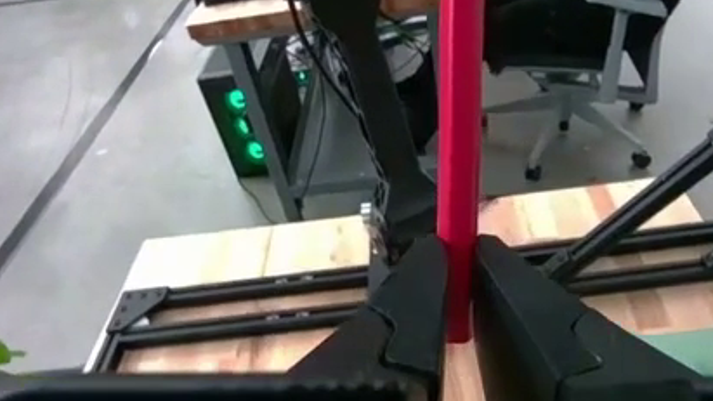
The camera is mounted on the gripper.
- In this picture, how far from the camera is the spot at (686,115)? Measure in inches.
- 85.9 in
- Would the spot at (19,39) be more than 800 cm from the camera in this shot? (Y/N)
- N
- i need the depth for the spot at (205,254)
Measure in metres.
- 0.815 m
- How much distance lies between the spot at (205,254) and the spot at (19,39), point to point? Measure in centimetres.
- 452.4 cm
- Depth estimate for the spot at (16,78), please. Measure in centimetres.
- 387.6 cm
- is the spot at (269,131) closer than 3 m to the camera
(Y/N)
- Y
